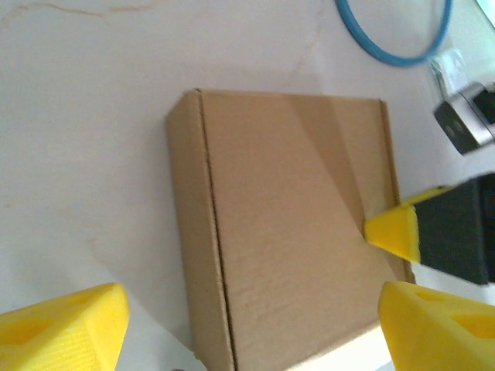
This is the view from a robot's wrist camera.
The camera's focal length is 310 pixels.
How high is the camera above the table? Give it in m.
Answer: The camera is at 0.188 m.
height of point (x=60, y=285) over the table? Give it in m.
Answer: Its height is 0.000 m.
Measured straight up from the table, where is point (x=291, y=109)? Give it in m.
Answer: It's 0.049 m up.
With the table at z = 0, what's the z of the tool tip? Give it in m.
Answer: I'd estimate 0.105 m.
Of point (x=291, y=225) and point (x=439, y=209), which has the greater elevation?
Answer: Point (x=439, y=209) is higher.
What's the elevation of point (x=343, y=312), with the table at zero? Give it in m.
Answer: It's 0.048 m up.
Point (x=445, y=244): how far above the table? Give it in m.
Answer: It's 0.092 m up.
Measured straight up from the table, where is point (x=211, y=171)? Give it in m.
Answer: It's 0.048 m up.
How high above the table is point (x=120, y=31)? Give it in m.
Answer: Its height is 0.000 m.
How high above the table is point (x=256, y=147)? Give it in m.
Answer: Its height is 0.048 m.
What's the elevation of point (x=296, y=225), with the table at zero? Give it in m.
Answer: It's 0.047 m up.
